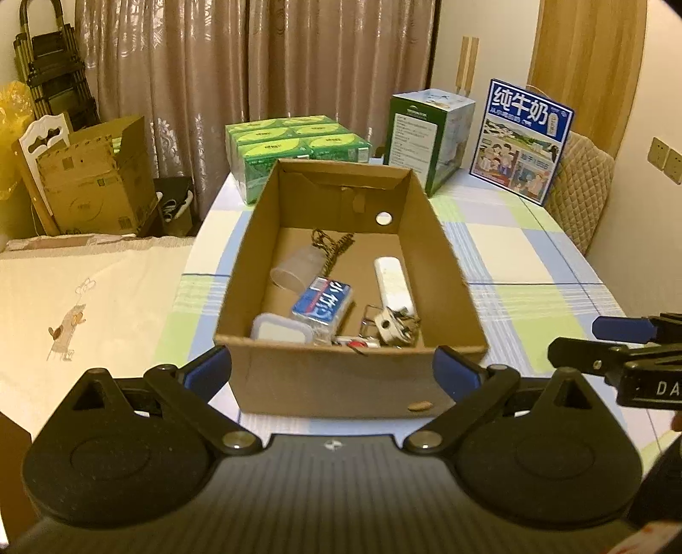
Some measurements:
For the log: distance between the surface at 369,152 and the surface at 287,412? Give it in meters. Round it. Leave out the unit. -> 0.52
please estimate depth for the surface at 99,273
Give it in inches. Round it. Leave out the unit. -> 32
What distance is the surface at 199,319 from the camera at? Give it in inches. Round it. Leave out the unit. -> 15
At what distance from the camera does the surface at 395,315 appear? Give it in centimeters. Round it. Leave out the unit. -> 37
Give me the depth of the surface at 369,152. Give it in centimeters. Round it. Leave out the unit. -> 62
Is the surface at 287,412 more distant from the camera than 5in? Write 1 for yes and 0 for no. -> 1
